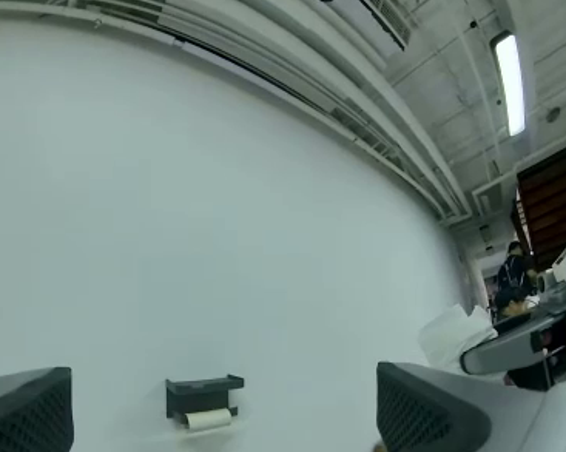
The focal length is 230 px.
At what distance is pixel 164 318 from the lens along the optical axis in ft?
1.558

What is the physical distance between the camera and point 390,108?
1.592 meters

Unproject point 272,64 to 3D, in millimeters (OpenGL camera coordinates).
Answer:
(-30, 911, -1197)

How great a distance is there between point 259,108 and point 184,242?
3.077ft

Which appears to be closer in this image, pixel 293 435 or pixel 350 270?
pixel 293 435

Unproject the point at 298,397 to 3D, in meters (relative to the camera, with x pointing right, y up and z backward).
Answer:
(0.069, -0.536, -0.627)

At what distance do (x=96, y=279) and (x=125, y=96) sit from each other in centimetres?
68.1

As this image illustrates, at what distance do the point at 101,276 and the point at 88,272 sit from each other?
0.100 feet

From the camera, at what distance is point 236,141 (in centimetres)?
95.5

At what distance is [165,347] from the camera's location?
44.7 centimetres

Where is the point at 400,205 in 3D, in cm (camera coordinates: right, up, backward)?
(106.6, 19.4, -208.3)

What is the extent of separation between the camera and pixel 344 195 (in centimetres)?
139.3

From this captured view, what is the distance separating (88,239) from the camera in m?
0.427

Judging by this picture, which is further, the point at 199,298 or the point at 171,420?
the point at 199,298

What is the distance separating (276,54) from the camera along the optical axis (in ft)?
3.771

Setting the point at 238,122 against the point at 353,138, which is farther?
the point at 353,138

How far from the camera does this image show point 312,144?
1419mm

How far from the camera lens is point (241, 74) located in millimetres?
1107

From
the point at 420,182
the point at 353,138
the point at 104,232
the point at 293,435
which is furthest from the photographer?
the point at 420,182

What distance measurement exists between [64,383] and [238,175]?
85.3 cm

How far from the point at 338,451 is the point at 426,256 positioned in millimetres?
1942

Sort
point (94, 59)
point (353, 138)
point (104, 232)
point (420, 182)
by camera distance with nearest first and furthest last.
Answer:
1. point (104, 232)
2. point (94, 59)
3. point (353, 138)
4. point (420, 182)

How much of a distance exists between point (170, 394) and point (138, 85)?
3.443 feet
